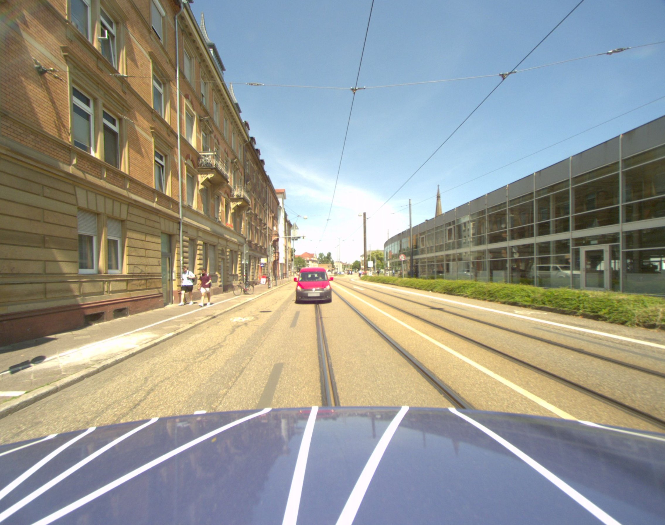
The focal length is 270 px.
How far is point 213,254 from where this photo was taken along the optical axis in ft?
58.3

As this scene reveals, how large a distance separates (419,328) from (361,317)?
92.1 inches

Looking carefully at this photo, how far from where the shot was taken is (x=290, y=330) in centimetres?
751

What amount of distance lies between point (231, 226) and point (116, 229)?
41.4ft

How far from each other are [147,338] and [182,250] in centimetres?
725

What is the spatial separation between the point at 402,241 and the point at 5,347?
39632mm

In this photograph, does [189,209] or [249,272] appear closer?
[189,209]

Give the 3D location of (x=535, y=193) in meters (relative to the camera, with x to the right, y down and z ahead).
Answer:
(11.93, -4.04, 16.81)

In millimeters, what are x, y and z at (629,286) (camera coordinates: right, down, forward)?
(13271, 1126, 12889)

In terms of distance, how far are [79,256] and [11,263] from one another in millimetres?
2565

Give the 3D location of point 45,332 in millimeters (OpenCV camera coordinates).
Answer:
(-6948, 1695, 5930)

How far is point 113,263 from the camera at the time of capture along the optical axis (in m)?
8.82

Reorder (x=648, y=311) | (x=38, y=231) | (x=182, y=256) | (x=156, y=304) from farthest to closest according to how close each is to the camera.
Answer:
(x=182, y=256)
(x=156, y=304)
(x=648, y=311)
(x=38, y=231)

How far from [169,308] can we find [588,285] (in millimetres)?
20925

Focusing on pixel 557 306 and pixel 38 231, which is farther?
pixel 557 306

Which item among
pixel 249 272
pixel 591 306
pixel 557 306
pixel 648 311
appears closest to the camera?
pixel 648 311

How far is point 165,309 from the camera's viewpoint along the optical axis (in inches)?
442

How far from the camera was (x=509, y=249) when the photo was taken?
18.9 metres

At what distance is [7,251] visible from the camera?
5291 millimetres

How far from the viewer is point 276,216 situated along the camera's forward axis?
48.0 m

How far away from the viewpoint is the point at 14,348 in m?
5.23

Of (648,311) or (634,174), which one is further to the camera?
(634,174)

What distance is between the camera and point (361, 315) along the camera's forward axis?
32.5 ft
